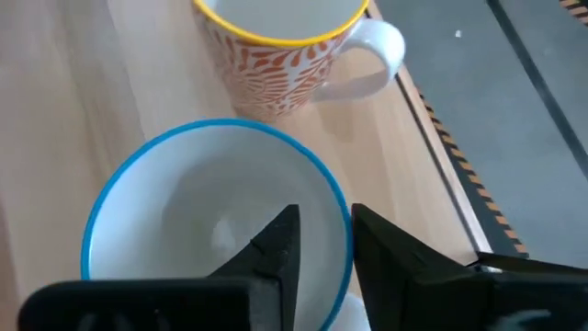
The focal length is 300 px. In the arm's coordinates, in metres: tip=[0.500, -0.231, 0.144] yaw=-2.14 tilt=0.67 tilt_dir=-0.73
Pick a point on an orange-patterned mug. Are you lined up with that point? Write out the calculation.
Orange-patterned mug: at (275, 46)
Where the gripper would land, going straight down: (329, 217)
Error right in the image ≈ -0.023 m
Error up in the image ≈ 0.065 m
Image right, in the arm's axes = (cos(yaw), sin(yaw)) = (cos(-2.14), sin(-2.14)) = (-0.539, -0.842)
Image up, in the arm's axes = (-sin(yaw), cos(yaw)) = (0.842, -0.539)
Move = error right × image right + error up × image up = -0.023 × (-0.539, -0.842) + 0.065 × (0.842, -0.539) = (0.067, -0.016) m
Target = tip + move = (0.500, -0.231) + (0.067, -0.016) = (0.567, -0.247) m
Distance to move = √(0.067² + (-0.016)²) = 0.069 m
Lined up (within 0.02 m)? 0.069 ≥ 0.02, so no
